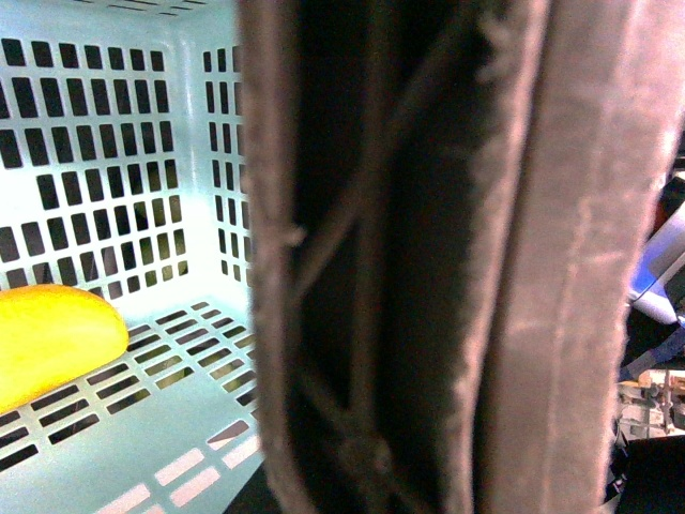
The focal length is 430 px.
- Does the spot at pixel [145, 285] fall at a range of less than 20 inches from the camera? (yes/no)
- Yes
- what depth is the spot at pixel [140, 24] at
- 10.4 inches
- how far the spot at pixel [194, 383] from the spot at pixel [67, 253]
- 4.7 inches
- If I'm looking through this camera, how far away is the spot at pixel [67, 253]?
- 11.0 inches
